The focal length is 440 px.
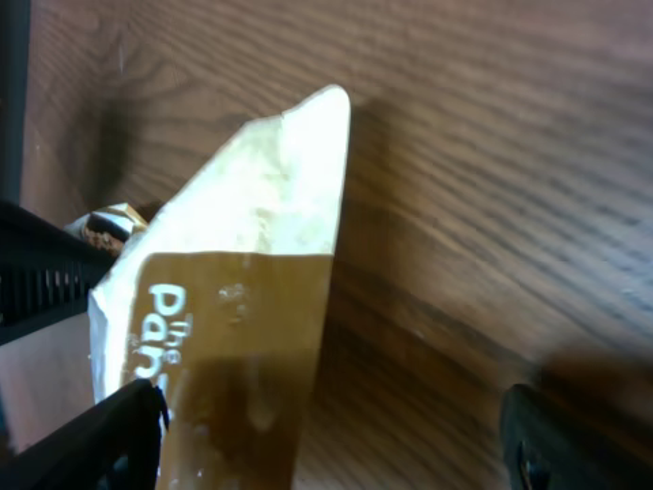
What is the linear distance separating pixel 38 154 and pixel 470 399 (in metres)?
0.431

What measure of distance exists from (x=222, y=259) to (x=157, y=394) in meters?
0.036

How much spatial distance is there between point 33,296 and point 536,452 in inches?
9.48

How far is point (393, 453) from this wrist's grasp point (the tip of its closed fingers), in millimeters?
48

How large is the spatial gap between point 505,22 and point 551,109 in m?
0.024

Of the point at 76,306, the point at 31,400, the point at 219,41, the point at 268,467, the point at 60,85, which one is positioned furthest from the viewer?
the point at 31,400

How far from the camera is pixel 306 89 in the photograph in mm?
148

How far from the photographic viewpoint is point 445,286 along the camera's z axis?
4.51 inches

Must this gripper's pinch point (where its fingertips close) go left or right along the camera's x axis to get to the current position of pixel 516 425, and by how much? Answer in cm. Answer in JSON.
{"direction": "right", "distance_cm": 3.4}

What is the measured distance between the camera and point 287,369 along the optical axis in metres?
0.111

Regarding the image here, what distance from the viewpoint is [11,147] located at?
44.1cm

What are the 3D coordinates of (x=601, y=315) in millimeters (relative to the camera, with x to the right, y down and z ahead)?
(57, 14, 88)

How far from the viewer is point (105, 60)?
275mm

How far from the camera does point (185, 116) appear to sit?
20.8 cm

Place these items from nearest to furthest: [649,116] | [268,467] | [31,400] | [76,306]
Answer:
1. [649,116]
2. [268,467]
3. [76,306]
4. [31,400]

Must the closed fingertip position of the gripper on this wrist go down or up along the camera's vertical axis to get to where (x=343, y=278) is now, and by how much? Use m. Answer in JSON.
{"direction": "up", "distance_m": 0.024}

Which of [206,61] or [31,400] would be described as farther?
[31,400]

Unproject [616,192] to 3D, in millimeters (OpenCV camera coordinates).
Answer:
(58, -10, 85)

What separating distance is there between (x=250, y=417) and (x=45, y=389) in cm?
42.9

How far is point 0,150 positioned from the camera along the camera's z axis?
1.423ft

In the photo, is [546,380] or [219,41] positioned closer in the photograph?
[546,380]

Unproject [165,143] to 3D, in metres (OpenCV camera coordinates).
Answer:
(-0.081, -0.051, 0.224)

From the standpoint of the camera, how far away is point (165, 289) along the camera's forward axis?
0.390 ft

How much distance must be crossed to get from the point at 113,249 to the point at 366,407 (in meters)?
0.178

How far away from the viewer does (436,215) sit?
0.379 feet

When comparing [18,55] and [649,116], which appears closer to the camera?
[649,116]

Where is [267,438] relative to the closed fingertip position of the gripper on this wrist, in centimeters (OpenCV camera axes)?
(-1.8, 1.3, 1.4)
